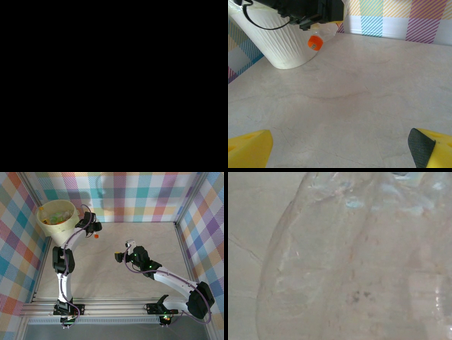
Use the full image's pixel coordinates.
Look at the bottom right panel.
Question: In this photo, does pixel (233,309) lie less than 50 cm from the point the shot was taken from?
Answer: yes

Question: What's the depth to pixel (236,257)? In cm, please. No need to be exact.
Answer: about 26 cm

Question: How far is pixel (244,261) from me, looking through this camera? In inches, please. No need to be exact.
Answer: about 10 in

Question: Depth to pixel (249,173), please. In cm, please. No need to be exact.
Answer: about 29 cm

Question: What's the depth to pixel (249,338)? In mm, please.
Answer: about 240 mm

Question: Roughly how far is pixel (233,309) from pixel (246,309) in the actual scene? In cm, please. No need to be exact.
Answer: about 1 cm

